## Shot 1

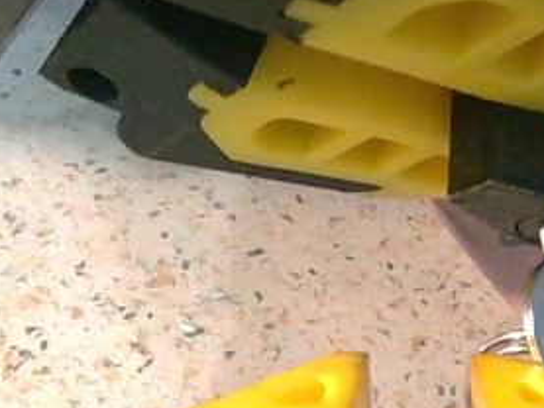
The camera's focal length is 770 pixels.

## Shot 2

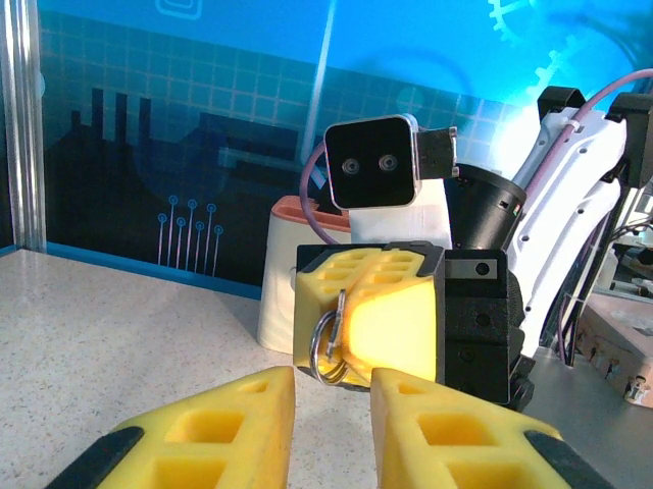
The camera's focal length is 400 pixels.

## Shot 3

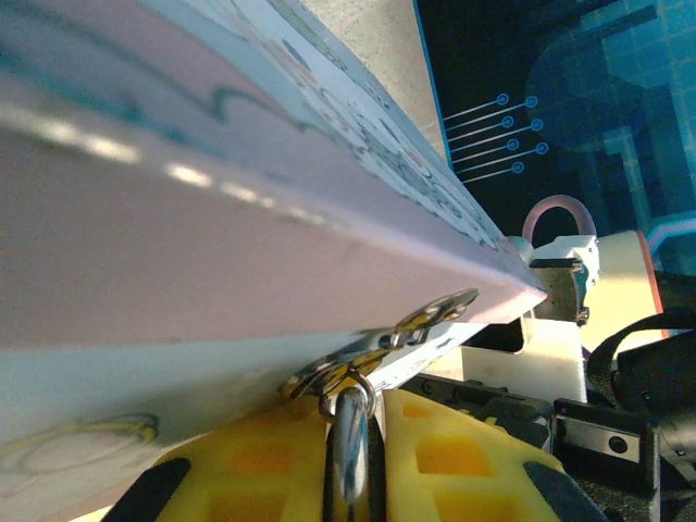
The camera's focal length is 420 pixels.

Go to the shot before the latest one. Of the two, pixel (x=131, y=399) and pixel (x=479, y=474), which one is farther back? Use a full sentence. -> Of pixel (x=131, y=399) and pixel (x=479, y=474), the one farther from the camera is pixel (x=131, y=399).
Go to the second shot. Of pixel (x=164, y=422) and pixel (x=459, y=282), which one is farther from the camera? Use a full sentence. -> Between pixel (x=459, y=282) and pixel (x=164, y=422), the object deeper in the scene is pixel (x=459, y=282).
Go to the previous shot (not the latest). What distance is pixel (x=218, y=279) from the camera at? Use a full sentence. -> From where the picture was taken, pixel (x=218, y=279) is about 767mm away.
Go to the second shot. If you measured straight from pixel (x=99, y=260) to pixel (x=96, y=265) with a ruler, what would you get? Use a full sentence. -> From pixel (x=99, y=260) to pixel (x=96, y=265) it is 58mm.
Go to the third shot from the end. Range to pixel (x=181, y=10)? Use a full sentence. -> The z-distance from the camera to pixel (x=181, y=10) is 76mm.
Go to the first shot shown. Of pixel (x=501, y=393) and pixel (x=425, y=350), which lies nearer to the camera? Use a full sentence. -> Depth-wise, of pixel (x=501, y=393) and pixel (x=425, y=350), the nearer is pixel (x=501, y=393).
